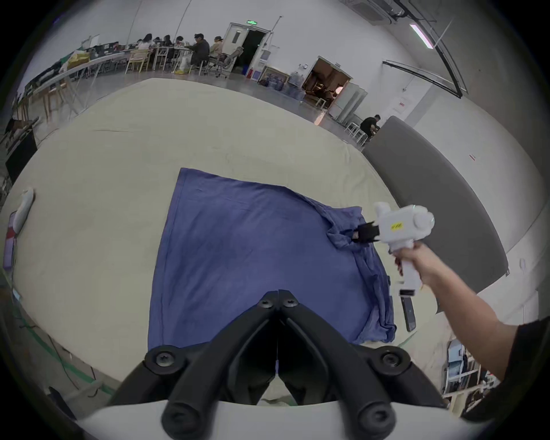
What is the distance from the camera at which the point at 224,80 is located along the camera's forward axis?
3208mm

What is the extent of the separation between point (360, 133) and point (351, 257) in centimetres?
603.4

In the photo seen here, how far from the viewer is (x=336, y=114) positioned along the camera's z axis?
17.508ft

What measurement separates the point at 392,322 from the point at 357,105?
23.333ft

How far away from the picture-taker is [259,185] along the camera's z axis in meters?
0.411

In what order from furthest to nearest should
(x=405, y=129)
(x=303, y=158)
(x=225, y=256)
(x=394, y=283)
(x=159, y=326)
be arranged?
(x=405, y=129), (x=303, y=158), (x=394, y=283), (x=225, y=256), (x=159, y=326)

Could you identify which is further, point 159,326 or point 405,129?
point 405,129

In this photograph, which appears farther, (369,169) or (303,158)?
(369,169)

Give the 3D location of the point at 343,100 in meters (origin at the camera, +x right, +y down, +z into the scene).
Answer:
(2.664, -4.748, 4.930)

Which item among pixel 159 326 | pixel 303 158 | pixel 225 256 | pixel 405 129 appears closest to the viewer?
pixel 159 326

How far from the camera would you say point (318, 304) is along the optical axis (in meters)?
0.280

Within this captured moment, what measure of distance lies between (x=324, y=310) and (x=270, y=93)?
5300 mm

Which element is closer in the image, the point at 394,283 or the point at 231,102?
the point at 394,283

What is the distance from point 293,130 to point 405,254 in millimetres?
799

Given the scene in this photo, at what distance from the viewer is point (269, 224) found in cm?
35.5

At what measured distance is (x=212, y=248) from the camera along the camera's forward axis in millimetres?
269

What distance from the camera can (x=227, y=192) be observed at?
14.06 inches

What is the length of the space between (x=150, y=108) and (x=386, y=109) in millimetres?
9095

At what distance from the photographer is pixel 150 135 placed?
35.1 centimetres

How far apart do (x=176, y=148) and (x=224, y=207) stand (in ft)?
0.786

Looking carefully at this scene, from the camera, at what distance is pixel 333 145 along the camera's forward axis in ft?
3.207

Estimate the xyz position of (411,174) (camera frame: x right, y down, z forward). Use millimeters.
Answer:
(952, -325, 855)

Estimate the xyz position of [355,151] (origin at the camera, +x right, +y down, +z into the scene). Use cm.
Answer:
(68.1, -58.9, 120.5)
